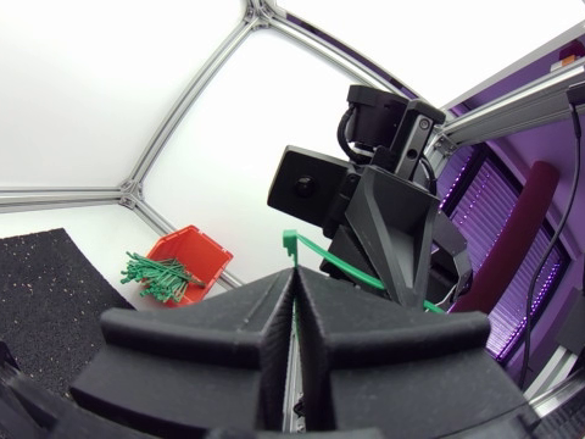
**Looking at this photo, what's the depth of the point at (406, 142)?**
17.4cm

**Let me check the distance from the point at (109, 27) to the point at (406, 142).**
56.9cm

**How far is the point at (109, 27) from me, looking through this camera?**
35.2cm

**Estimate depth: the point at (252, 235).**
81.5cm

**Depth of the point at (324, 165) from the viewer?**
19.1cm

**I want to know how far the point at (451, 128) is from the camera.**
63.7cm

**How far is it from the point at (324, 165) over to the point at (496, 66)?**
48.7cm

